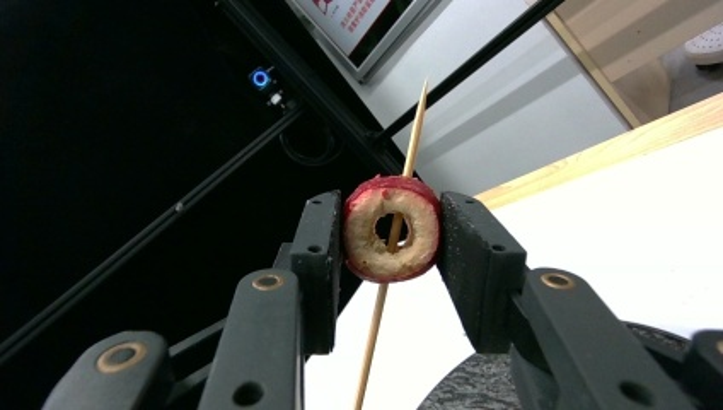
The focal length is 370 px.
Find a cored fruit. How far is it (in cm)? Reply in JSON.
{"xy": [387, 195], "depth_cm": 10.1}
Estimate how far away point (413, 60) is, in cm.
156.8
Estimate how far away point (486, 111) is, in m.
1.549
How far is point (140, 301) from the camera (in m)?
1.133
